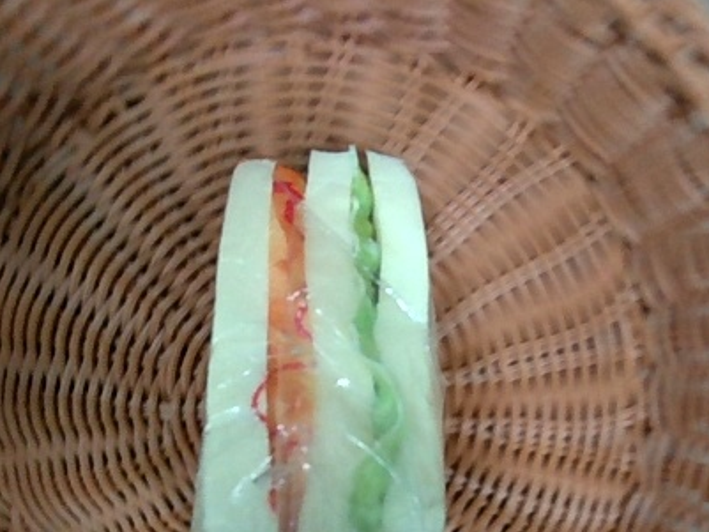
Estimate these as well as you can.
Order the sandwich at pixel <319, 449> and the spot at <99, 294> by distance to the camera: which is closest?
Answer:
sandwich at pixel <319, 449>
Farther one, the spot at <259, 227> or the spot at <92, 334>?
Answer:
spot at <92, 334>
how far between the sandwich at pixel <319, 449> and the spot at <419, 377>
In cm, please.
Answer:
2.3
